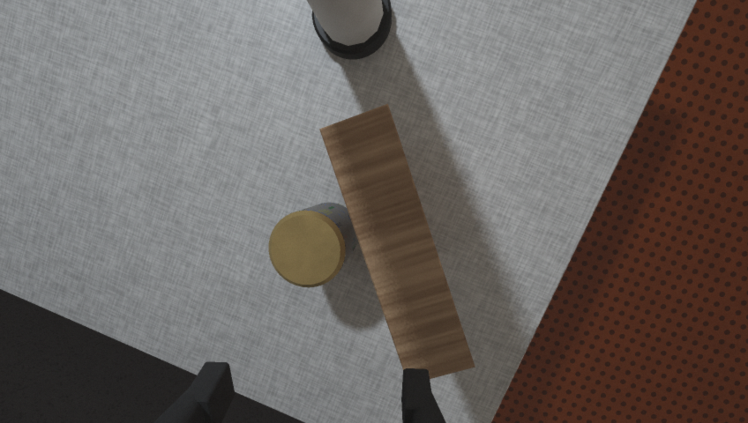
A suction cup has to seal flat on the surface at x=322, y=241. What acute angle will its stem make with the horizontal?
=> 90°
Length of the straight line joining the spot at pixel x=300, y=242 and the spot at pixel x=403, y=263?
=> 15.3cm
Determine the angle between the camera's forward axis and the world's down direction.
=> 8°
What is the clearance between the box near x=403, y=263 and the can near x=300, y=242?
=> 3.6cm
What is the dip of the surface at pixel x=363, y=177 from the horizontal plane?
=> 0°
